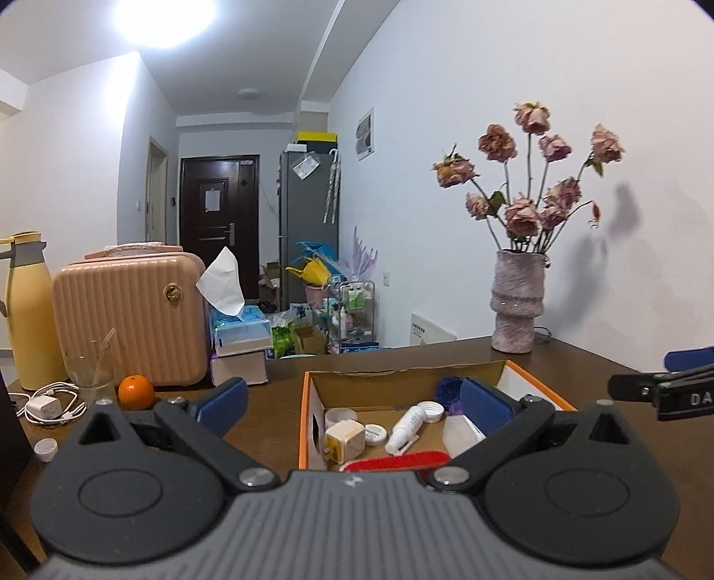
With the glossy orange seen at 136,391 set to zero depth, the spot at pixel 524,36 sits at 31 cm.
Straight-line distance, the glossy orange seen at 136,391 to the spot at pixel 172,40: 297 cm.
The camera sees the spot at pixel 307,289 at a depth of 293 cm.
